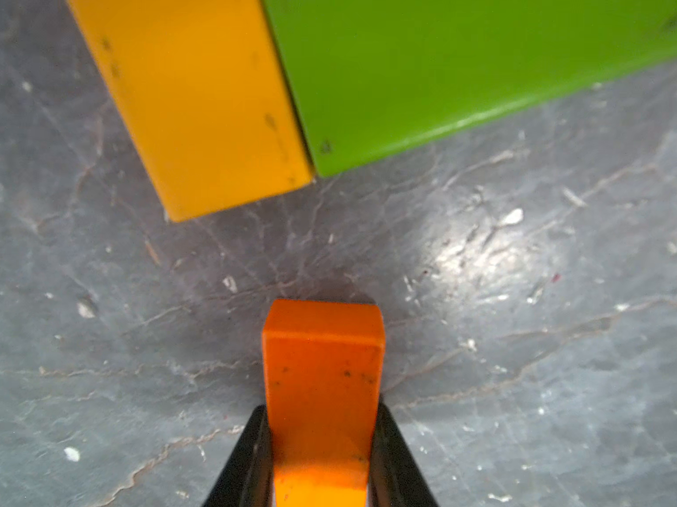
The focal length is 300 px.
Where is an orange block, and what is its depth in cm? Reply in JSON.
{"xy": [322, 339], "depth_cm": 7.0}
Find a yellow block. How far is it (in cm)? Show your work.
Position in the image: (184, 55)
Opposite edges: (120, 113), (279, 63)
Apparent size = sqrt((279 - 120)^2 + (113 - 63)^2) = 167 px
Real size: about 2.8 cm
Depth = focal length * real size / apparent size = 300 * 2.8 / 167 = 5.0 cm
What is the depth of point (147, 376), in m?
0.096
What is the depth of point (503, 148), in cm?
6.2
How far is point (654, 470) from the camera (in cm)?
9.8
